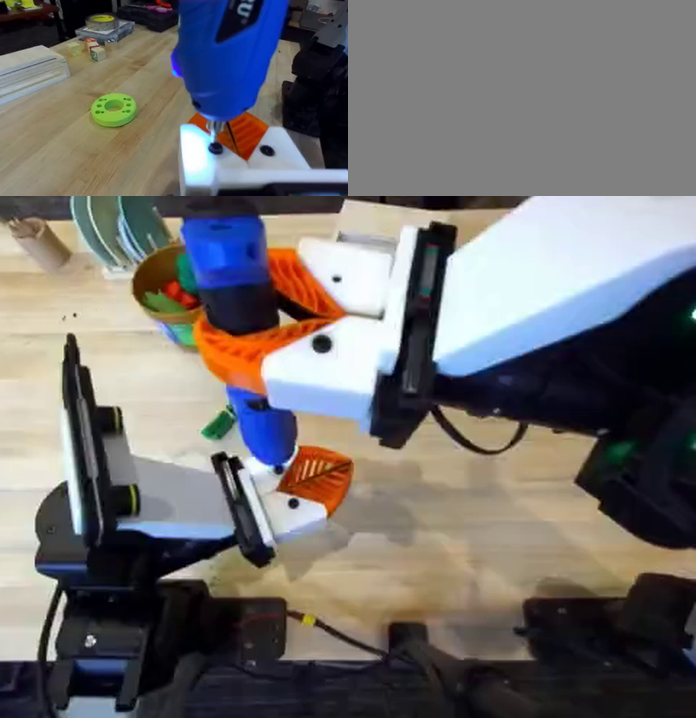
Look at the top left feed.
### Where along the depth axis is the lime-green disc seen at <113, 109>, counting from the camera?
Its depth is about 41.3 cm.

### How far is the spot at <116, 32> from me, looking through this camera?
It's roughly 69.0 cm from the lens.

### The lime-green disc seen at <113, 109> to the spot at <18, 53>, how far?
Estimated: 29.0 cm.

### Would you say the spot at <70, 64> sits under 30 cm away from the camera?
nope

